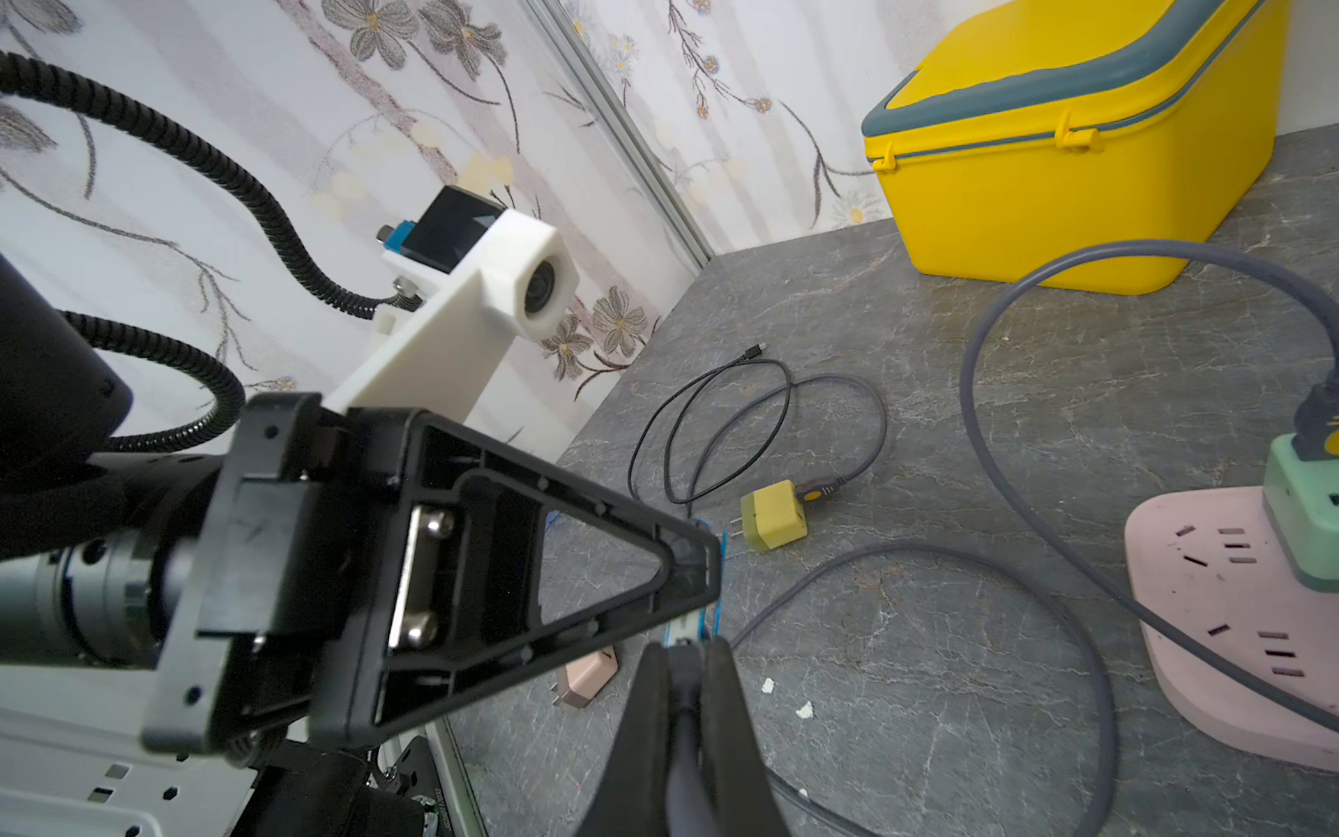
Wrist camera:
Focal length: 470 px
Input: I'm curious how wide the yellow charger block at column 769, row 510 is. Tell me briefly.
Output: I'd put it at 47 mm.
